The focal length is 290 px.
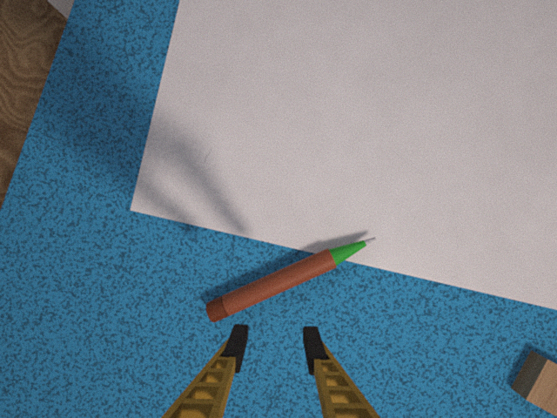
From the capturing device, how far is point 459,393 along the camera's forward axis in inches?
9.11

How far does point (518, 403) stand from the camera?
23.2cm

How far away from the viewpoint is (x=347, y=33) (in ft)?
0.760

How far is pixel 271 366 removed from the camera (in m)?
0.230

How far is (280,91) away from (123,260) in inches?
7.19

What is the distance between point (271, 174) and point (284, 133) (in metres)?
0.034

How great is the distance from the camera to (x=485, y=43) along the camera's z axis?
9.15 inches

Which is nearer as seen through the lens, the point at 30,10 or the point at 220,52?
the point at 220,52

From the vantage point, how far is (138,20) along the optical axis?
0.231 meters

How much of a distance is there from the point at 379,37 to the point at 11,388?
0.402 meters

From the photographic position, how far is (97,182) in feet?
0.754

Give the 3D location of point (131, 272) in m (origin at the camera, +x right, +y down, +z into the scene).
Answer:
(-0.116, 0.050, 0.230)

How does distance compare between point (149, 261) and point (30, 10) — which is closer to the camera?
point (149, 261)

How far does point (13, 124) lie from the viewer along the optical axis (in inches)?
19.97

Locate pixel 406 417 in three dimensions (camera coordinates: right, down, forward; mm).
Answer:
(101, 165, 231)

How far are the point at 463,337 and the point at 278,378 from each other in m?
0.150

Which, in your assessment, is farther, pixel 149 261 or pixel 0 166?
pixel 0 166
